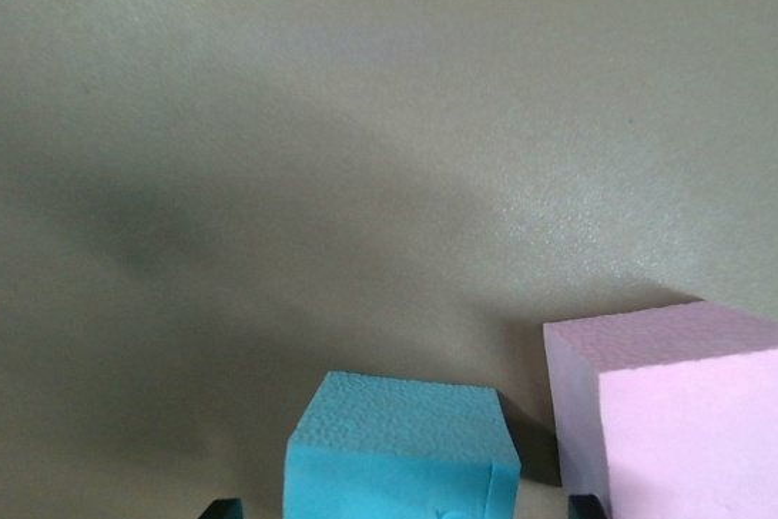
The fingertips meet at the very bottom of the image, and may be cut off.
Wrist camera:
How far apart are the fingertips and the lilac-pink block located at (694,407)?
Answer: 3.4 inches.
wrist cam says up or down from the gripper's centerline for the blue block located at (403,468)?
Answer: Up.
